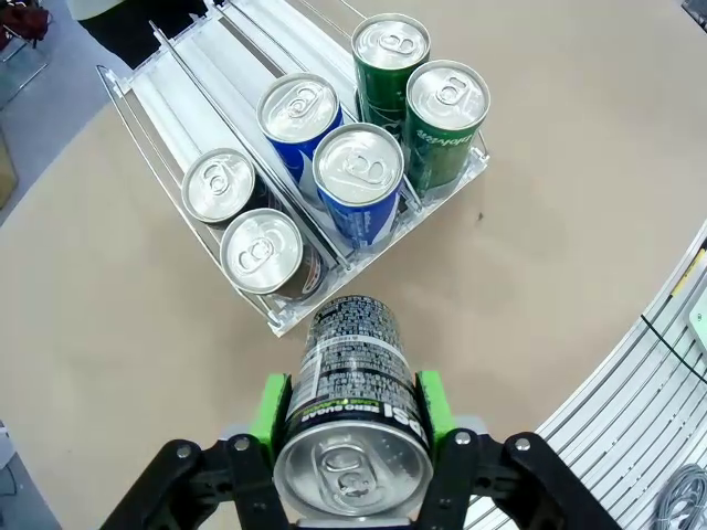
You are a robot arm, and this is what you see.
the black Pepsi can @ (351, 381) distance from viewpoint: 121 mm.
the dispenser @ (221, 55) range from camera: 396 mm.
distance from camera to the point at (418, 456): 105 mm.
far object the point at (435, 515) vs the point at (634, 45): The point at (634, 45).
